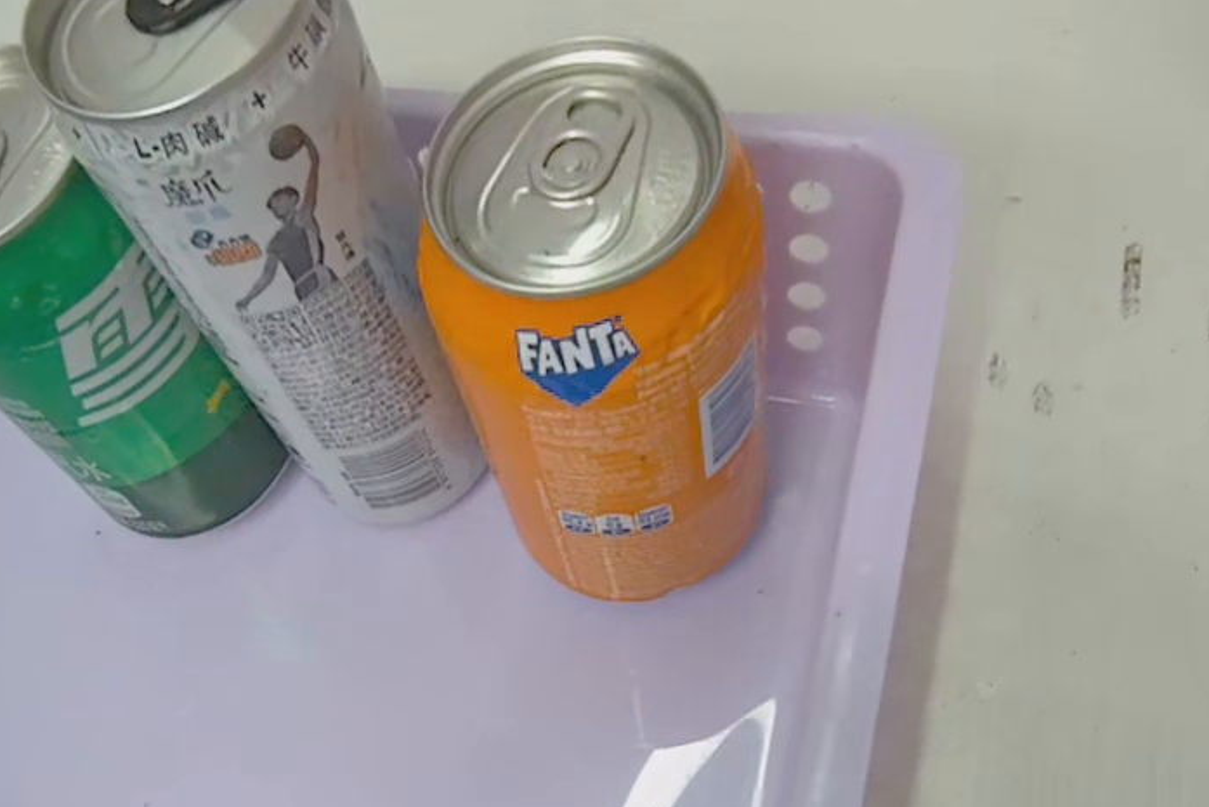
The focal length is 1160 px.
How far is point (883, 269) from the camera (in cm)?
26.0
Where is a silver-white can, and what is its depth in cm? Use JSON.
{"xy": [196, 44], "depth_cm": 19.6}
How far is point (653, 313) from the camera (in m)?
0.200
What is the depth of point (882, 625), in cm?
19.8
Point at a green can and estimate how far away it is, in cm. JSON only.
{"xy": [23, 276], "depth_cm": 23.7}
